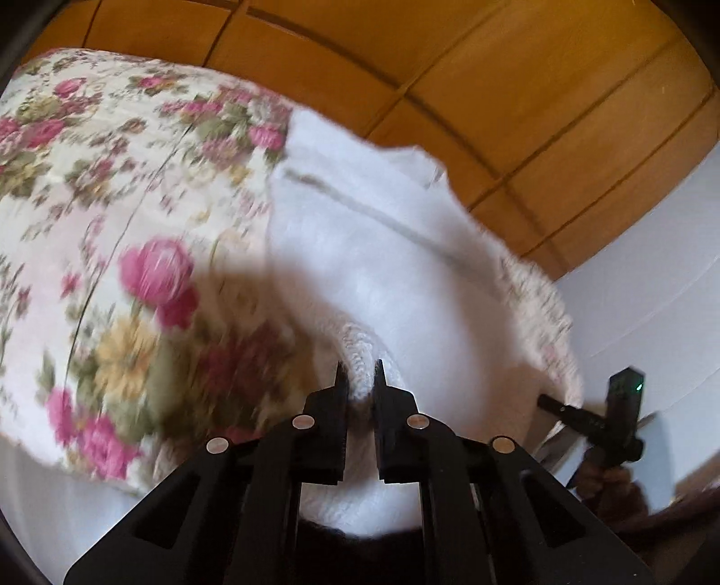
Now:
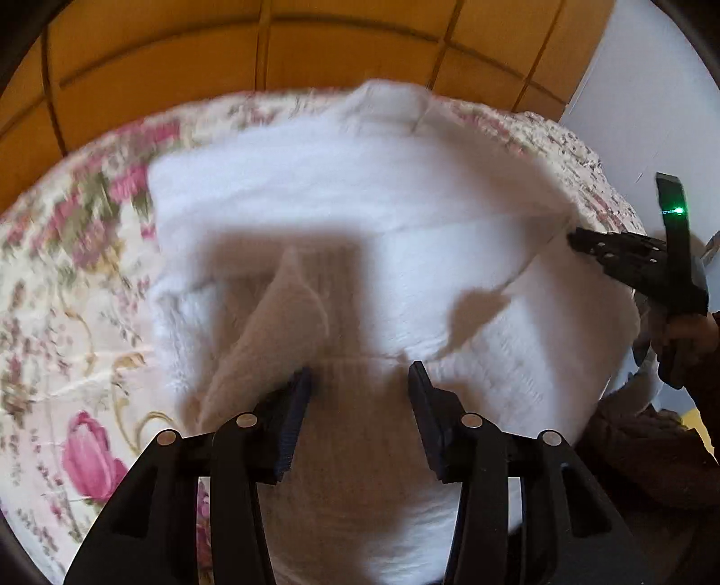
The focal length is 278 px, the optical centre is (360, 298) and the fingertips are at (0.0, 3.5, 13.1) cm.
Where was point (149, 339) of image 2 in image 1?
[259, 236]
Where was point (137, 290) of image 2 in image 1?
[255, 207]
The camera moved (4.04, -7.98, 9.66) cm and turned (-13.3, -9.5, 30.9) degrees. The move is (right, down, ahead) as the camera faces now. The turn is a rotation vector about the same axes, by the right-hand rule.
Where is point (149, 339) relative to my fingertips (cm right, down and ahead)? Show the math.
Same point in image 1: (259, 236)
Lens distortion: too large to triangulate
Estimated depth ≈ 12.1 cm
Right of the camera ≈ -11.7 cm
Down from the camera ≈ 2.3 cm
Offset = (right, down, depth) − fingertips = (-11.7, 2.3, 12.1) − (0.0, 3.5, 13.1) = (-11.7, -1.2, -1.0) cm
Between the fingers? no
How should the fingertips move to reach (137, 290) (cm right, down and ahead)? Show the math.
Same point in image 1: (255, 207)
Lens distortion: too large to triangulate
Estimated depth ≈ 13.6 cm
Right of the camera ≈ -14.4 cm
Down from the camera ≈ -0.5 cm
Offset = (right, down, depth) − fingertips = (-14.4, -0.5, 13.6) − (0.0, 3.5, 13.1) = (-14.4, -4.0, 0.5) cm
Between the fingers? no
